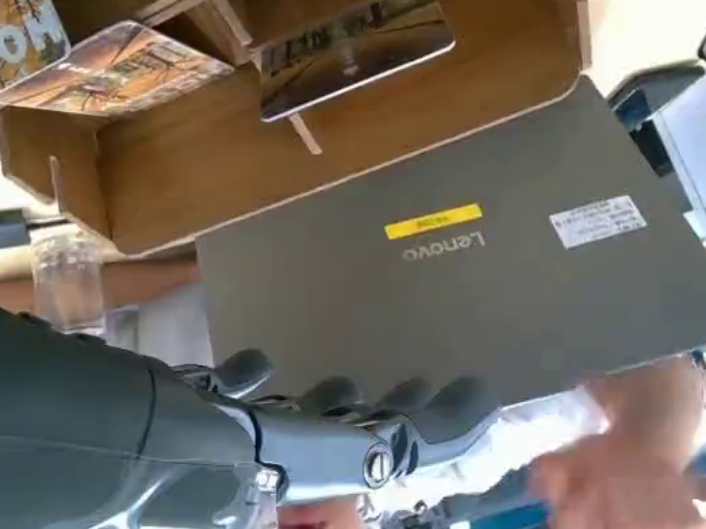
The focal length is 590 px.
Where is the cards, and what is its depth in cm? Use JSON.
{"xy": [359, 43], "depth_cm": 16.6}
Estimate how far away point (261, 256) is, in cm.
44.0
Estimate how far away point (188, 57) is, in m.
0.207
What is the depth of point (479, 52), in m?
0.221
